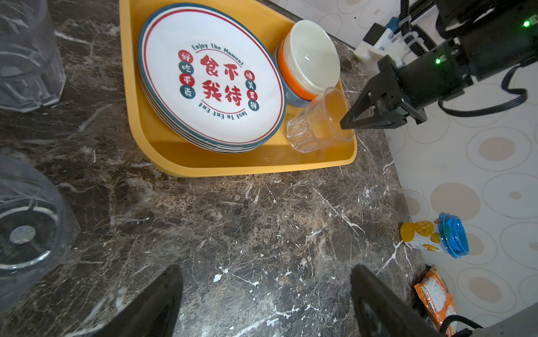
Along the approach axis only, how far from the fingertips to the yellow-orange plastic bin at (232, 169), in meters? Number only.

0.116

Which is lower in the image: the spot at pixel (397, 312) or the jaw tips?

the spot at pixel (397, 312)

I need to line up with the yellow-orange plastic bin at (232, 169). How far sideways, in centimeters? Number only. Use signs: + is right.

-3.3

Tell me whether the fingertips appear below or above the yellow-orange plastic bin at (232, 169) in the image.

below

